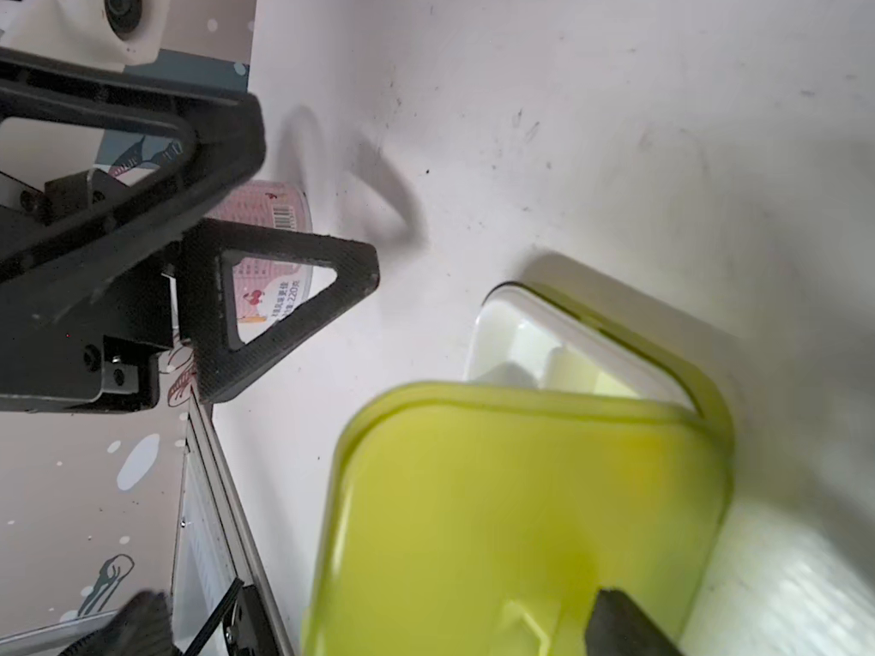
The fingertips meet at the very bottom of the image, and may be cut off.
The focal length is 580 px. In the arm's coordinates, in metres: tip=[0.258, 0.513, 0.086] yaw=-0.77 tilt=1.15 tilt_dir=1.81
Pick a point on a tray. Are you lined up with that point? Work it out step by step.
Tray: at (527, 339)
Going straight down, the gripper lands at: (414, 612)
Error right in the image ≈ -0.030 m, ignoring height (the point only appears right of the landing spot because of the viewpoint)
Error up in the image ≈ 0.041 m
Image right, in the arm's axes = (cos(yaw), sin(yaw)) = (cos(-0.77), sin(-0.77)) = (0.718, -0.696)
Image up, in the arm's axes = (-sin(yaw), cos(yaw)) = (0.696, 0.718)
Move = error right * image right + error up * image up = -0.030 * (0.718, -0.696) + 0.041 * (0.696, 0.718) = (0.007, 0.050) m
Goal = tip + move = (0.258, 0.513) + (0.007, 0.050) = (0.265, 0.563) m
Distance to move = sqrt(0.007^2 + 0.050^2) = 0.050 m
Lined up (within 0.02 m)? 0.050 >= 0.02, so no
